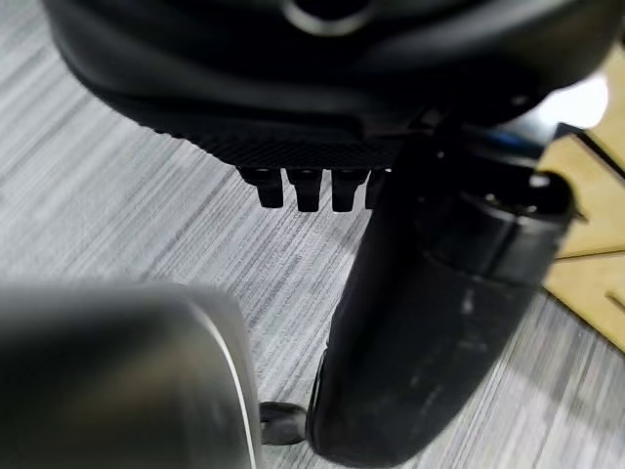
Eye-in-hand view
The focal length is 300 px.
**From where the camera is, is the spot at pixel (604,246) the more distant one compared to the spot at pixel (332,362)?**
yes

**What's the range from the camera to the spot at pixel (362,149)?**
about 65 mm

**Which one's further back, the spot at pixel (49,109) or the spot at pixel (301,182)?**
the spot at pixel (49,109)

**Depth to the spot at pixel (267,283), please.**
about 602 mm

